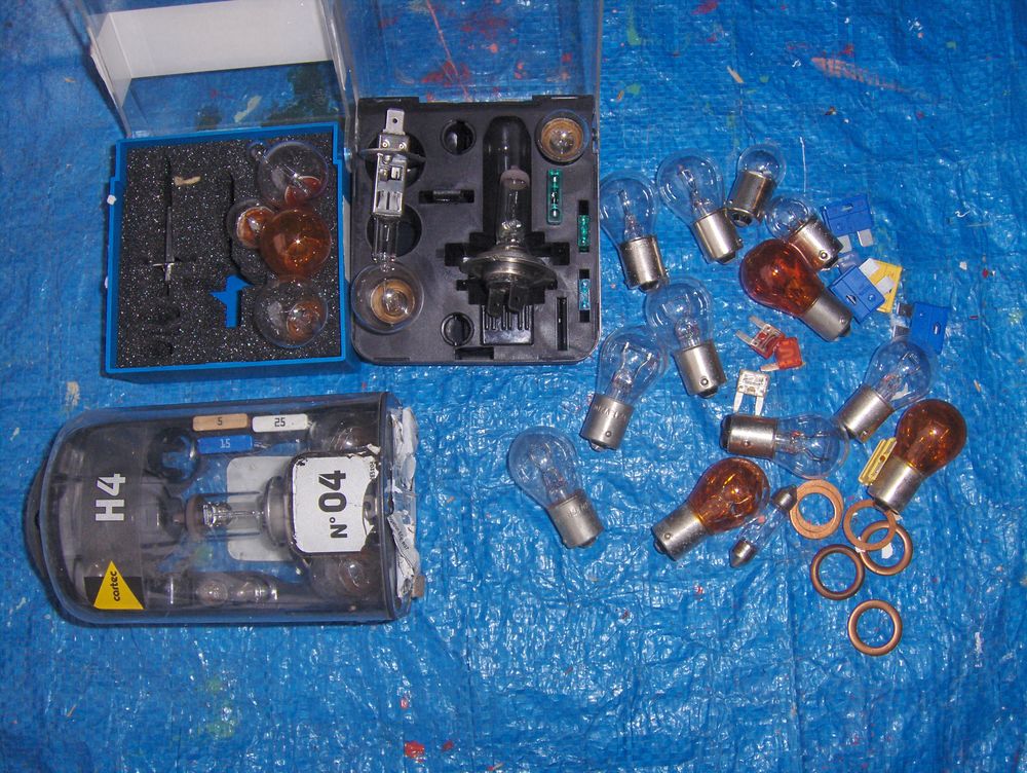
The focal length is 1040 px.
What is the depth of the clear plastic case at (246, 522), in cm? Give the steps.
Endpoints: (24, 517), (416, 505)
Real size ≈ 14.8 cm
Size in pixels = √((416 − 24)² + (517 − 505)²) = 392 px
Depth = focal length × real size ÷ size in pixels = 1040 × 14.8 ÷ 392 = 39.3 cm
